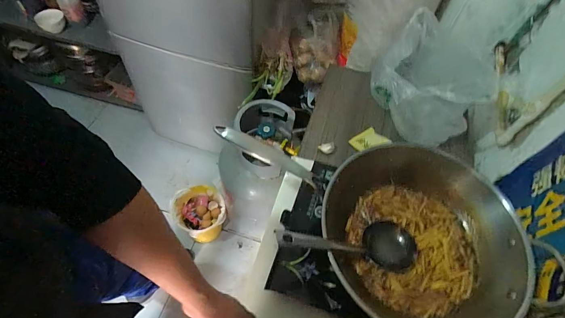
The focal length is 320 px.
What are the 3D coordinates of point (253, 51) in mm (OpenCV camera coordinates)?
(-103, -381, 1129)

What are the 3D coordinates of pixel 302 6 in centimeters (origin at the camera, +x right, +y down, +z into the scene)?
(6.7, -51.2, 107.0)

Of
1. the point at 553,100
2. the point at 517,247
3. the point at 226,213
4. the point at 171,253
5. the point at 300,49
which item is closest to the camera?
the point at 171,253

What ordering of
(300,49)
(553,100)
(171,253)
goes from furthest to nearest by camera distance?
(300,49)
(553,100)
(171,253)

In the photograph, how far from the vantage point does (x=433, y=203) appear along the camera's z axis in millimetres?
602

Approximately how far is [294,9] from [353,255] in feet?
2.89

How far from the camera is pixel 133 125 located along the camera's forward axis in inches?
67.31

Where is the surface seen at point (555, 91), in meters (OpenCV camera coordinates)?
(0.547, -0.136, 0.637)

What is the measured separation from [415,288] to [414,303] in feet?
0.08

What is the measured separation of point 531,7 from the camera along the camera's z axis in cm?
75.7

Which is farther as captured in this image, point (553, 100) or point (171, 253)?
point (553, 100)

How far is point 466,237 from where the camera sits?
0.56 meters

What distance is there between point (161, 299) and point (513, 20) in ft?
4.83

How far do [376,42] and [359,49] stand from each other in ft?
0.21

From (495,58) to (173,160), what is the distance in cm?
145.1

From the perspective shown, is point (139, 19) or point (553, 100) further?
point (139, 19)

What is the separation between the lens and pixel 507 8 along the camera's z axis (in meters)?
0.78

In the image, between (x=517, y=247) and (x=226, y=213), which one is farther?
(x=226, y=213)

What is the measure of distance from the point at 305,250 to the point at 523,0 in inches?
30.37

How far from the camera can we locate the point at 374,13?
1.07 meters

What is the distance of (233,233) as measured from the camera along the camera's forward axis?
1476 millimetres

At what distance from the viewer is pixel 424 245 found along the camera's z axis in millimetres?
566

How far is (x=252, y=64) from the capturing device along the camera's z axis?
1170 mm
